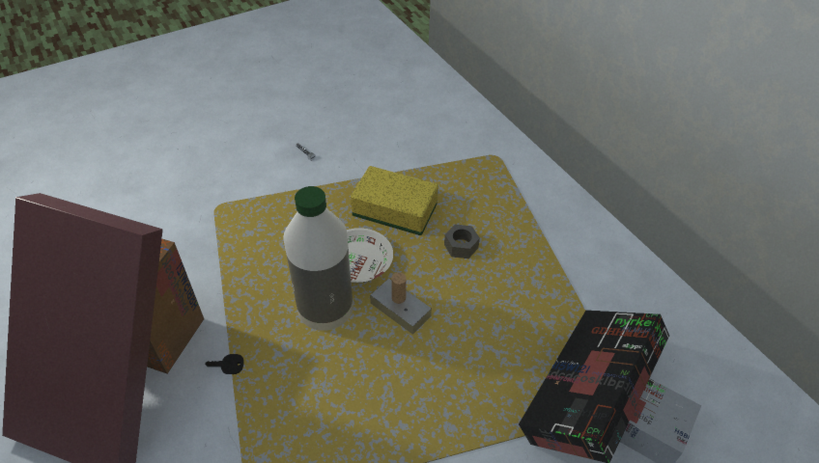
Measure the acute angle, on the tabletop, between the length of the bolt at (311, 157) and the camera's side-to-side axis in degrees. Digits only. 48
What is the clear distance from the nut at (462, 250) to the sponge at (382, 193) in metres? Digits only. 0.033
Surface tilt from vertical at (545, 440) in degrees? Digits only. 0
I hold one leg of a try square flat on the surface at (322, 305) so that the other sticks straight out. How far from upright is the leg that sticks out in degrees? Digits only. 90
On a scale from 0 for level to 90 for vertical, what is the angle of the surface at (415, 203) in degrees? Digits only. 0
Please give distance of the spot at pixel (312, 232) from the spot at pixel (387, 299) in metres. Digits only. 0.158
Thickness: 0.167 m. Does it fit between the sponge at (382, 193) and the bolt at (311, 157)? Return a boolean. false
